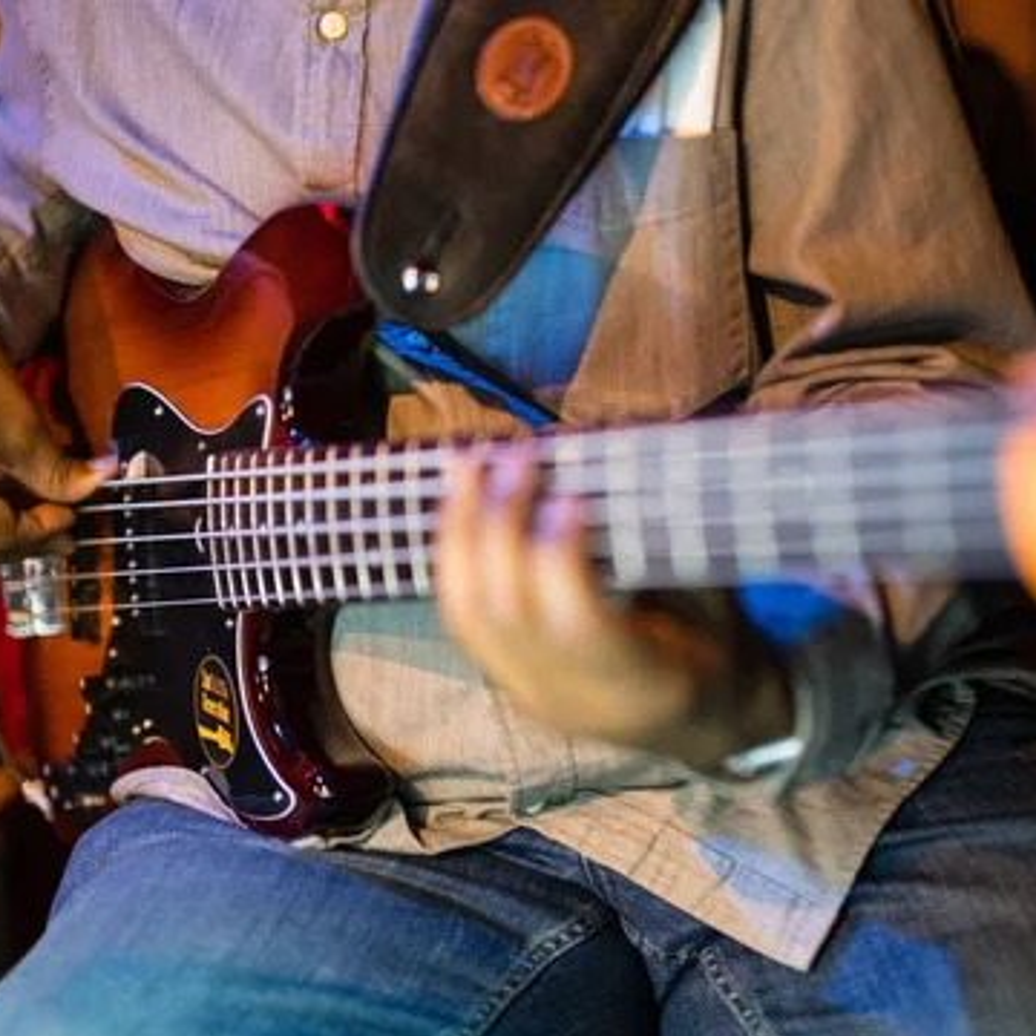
How wide is the fretboard, for grasping purposes?
1: 3.6 cm
2: 6.4 cm
2
Which of these two is further from the camera: the guitar string near column 594, row 507, the guitar body?
1: the guitar body
2: the guitar string
1
What's the spatial distance between the guitar body near column 176, row 424 and the guitar string near column 594, row 507?
1: 17.7 cm
2: 30.8 cm
3: 53.3 cm
2
